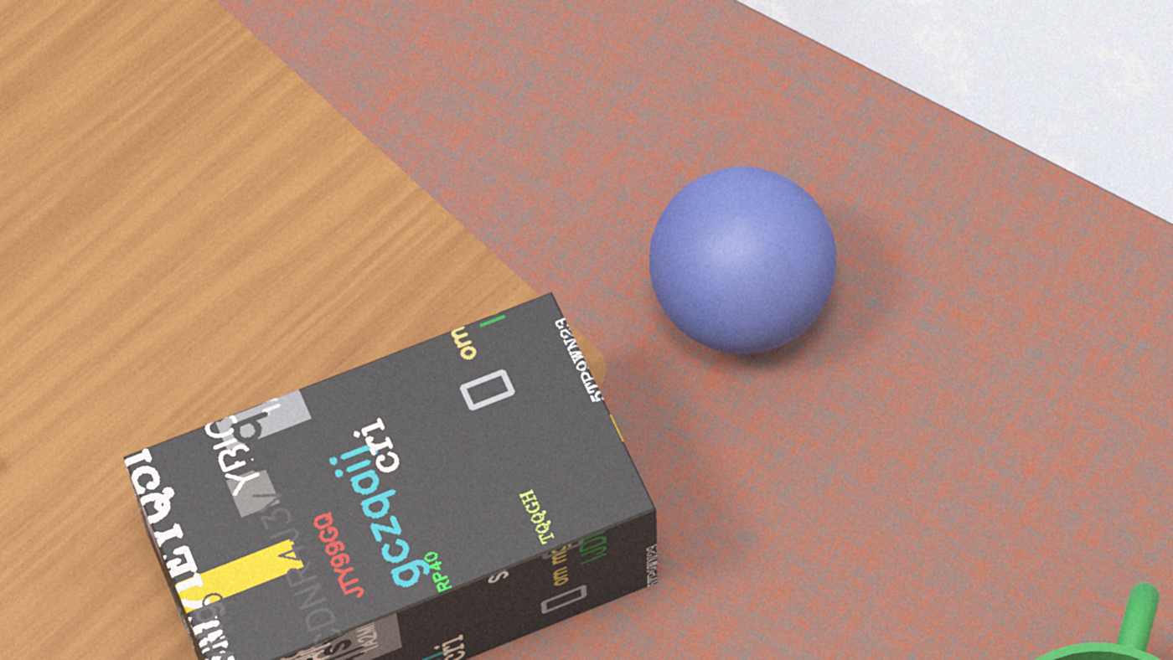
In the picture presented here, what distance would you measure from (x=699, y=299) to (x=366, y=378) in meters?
0.121

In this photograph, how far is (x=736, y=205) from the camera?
4.236 ft

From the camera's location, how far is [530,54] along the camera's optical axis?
140.0 cm

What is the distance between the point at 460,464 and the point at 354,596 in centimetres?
5.9

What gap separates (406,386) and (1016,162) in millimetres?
259

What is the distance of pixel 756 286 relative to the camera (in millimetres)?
1287

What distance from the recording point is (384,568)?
123.4 cm

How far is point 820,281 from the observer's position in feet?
4.265

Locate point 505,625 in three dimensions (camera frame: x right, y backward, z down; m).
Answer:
(-0.028, -1.273, 0.101)

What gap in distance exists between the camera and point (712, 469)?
1318 mm

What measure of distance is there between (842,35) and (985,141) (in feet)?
3.350

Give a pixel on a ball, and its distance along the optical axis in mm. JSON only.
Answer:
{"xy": [742, 260], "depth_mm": 1285}

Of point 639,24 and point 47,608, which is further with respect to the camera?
point 639,24

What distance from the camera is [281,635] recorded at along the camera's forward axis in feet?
4.015

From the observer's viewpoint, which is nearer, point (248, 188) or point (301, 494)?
point (301, 494)

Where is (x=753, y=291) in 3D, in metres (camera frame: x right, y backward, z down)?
(0.058, -1.287, -0.014)

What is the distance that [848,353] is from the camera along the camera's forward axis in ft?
4.389
